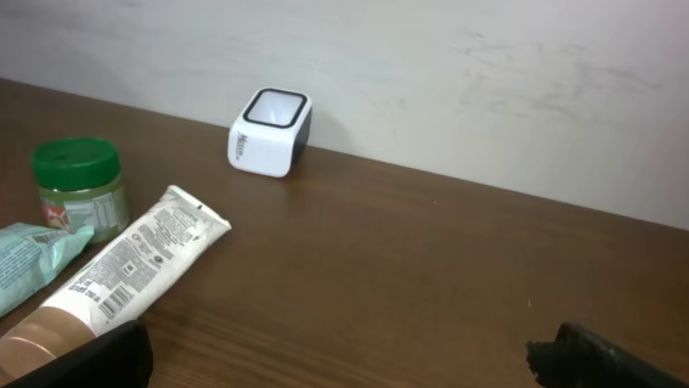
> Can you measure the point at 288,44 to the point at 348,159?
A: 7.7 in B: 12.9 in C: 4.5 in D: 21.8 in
A: 7.7 in
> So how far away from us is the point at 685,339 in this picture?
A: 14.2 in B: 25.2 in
A: 14.2 in
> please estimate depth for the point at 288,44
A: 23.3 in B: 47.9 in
A: 23.3 in
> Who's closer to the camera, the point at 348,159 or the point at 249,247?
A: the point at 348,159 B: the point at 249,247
B: the point at 249,247
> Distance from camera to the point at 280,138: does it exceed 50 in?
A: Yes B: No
B: No
